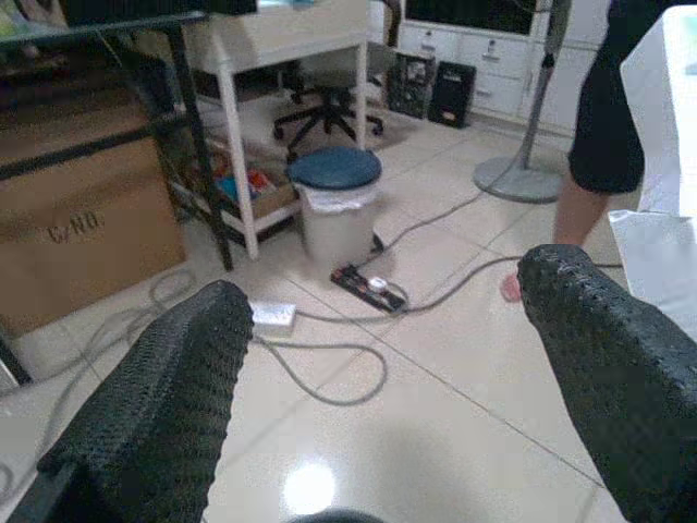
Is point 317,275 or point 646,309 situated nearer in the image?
point 646,309

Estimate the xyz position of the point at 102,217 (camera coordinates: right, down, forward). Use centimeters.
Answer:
(-65.9, -11.1, 116.0)

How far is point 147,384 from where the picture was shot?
0.064 m

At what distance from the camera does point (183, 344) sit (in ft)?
0.232

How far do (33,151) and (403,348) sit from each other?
0.964 m

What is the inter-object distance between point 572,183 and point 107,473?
1.230m

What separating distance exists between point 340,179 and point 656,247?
1.055 meters

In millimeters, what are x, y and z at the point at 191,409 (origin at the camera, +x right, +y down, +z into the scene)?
(-26, 24, 70)

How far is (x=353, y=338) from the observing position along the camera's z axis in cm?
115.3

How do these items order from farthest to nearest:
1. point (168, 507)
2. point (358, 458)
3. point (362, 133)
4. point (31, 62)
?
point (362, 133) > point (31, 62) > point (358, 458) > point (168, 507)

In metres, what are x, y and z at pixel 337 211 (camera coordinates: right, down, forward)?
(-0.044, -0.133, 1.239)

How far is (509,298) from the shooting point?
127.4cm

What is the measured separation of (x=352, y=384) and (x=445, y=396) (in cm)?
21.9

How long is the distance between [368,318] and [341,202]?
1.079 feet

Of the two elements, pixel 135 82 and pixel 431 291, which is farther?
pixel 431 291

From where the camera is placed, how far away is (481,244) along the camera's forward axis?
1.487 meters

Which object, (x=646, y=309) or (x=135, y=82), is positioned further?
(x=135, y=82)

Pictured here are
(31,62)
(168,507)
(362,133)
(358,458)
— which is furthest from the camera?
(362,133)

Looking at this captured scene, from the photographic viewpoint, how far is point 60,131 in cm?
98.2

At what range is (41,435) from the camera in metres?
0.927

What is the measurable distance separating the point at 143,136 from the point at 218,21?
0.329 meters

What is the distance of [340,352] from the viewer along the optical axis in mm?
1117

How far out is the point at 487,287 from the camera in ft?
4.336
